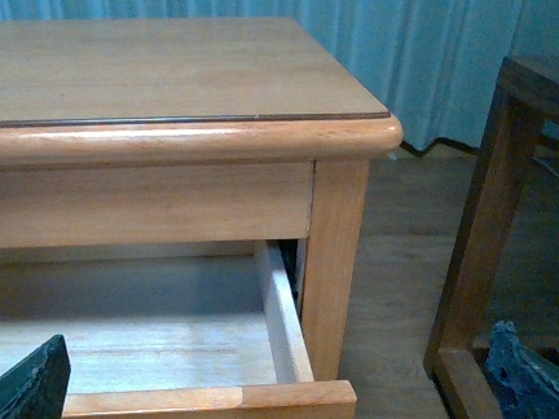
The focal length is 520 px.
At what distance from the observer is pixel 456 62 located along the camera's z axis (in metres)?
1.594

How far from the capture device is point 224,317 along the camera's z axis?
0.460m

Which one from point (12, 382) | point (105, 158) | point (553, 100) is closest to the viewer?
point (12, 382)

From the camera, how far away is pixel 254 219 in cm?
35.6

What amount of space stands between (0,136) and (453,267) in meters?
0.605

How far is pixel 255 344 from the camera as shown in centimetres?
43.0

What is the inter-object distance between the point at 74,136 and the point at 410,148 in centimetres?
152.3

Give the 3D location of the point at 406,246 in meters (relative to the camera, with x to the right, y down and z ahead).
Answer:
(0.277, 0.082, 1.162)

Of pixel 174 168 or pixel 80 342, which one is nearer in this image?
pixel 174 168

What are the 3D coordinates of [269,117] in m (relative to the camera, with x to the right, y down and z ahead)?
(-0.007, -0.058, 0.326)

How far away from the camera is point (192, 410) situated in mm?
242

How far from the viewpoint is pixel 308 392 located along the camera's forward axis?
0.836 ft

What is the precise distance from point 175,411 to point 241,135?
0.165 m

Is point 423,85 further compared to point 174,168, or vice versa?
point 423,85

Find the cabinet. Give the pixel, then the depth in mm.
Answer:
(331, 254), 381 mm

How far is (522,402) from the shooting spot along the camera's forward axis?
0.299 feet

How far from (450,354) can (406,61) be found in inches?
40.59

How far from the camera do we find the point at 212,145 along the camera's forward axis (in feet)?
1.034
